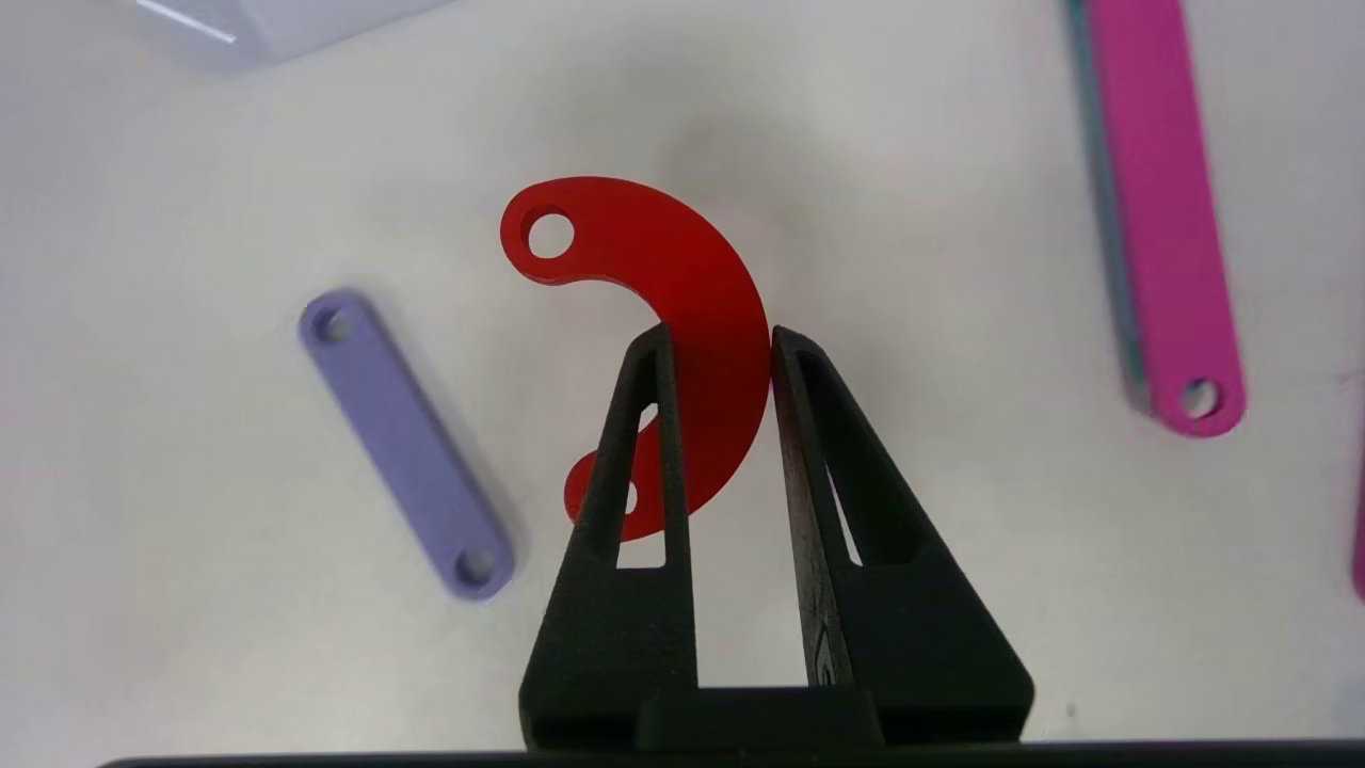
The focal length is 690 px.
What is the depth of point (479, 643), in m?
0.18
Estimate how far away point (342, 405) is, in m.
0.18
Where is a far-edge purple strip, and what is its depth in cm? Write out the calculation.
Pixel: (405, 448)
Edge pixels: (319, 297), (496, 592)
Span in pixels = √((496 − 319)² + (592 − 297)²) = 344 px
True span ≈ 9.0 cm
Distance = focal length × true span / span in pixels = 690 × 9.0 / 344 = 18.1 cm
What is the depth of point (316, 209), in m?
0.19
